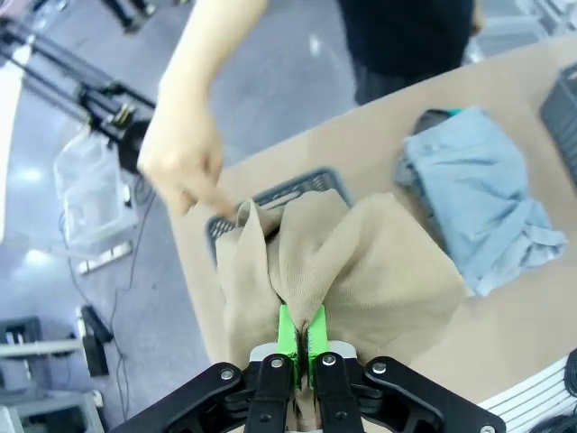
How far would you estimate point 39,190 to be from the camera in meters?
2.14

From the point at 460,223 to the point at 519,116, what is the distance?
0.29 meters

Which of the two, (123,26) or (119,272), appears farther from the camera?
(123,26)

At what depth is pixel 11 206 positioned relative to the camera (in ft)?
7.43

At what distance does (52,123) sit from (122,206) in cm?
152.5

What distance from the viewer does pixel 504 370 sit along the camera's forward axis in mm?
433

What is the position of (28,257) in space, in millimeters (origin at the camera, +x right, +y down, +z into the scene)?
(-2113, 319, 2054)

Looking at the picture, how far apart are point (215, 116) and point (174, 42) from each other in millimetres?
800

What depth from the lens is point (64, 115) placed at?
7.296ft

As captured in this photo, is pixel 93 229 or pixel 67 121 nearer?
pixel 93 229

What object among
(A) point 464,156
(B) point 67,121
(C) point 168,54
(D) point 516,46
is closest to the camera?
(A) point 464,156

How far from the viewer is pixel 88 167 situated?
1.88m

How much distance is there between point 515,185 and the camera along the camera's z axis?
16.33 inches

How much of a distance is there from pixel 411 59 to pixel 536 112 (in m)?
0.29

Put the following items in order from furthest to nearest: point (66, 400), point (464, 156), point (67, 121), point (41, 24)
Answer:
1. point (41, 24)
2. point (67, 121)
3. point (66, 400)
4. point (464, 156)

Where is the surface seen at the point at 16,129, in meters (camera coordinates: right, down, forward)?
(-2.849, -0.933, 2.487)

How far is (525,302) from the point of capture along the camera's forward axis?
1.459ft

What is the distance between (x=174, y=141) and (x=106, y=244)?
6.026 ft

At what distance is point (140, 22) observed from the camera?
2150mm

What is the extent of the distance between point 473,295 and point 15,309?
10.257 feet

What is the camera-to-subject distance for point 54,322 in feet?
6.00

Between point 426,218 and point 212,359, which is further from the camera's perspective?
point 212,359

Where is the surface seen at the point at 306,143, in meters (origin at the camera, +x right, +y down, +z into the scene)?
(0.034, -0.141, 0.608)
